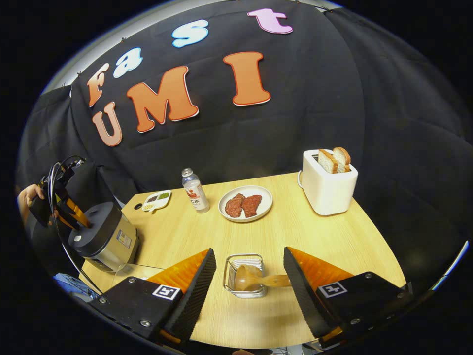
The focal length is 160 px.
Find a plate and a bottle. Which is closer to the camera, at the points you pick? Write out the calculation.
Plate: at (249, 190), depth ≈ 64.9 cm
Bottle: at (192, 184), depth ≈ 52.6 cm
Compare the depths: 52.6 < 64.9
Closer: bottle
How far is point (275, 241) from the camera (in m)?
0.40
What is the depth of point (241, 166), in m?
0.77
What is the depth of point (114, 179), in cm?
80.2
